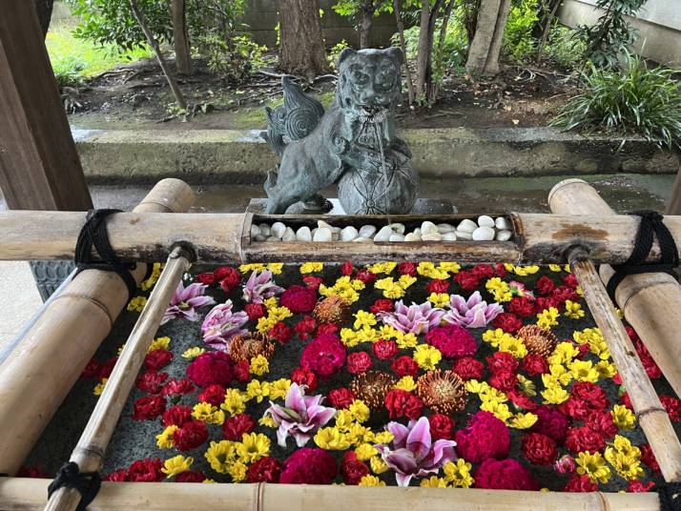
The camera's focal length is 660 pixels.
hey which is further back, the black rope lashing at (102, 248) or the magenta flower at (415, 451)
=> the black rope lashing
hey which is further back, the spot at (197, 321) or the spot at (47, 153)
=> the spot at (47, 153)
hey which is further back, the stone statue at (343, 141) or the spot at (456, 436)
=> the stone statue at (343, 141)
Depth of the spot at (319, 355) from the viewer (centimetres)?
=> 135 centimetres
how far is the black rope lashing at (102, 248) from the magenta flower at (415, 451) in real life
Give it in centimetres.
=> 76 centimetres
